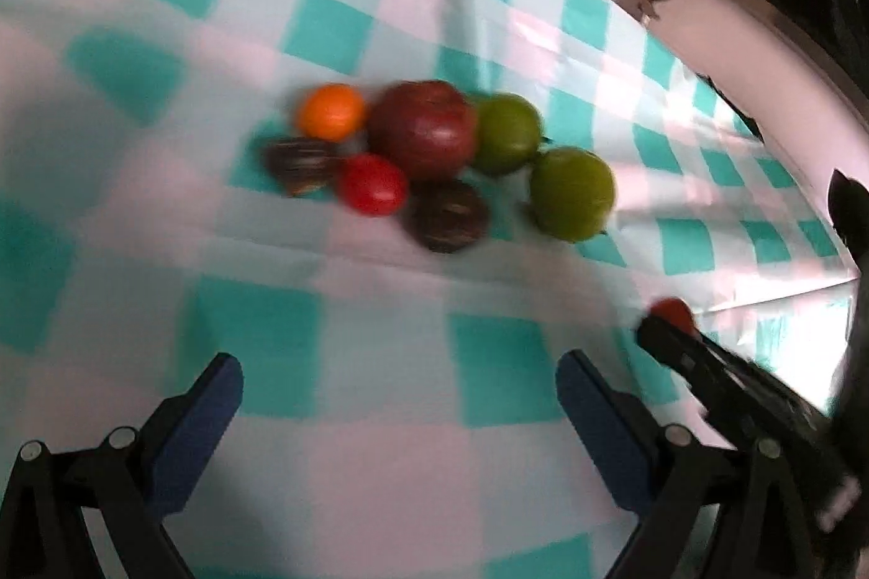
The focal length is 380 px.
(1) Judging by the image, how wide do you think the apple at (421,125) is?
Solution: 6.1 cm
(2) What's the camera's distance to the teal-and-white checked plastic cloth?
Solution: 11.4 cm
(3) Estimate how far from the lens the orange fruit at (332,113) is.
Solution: 19.9 cm
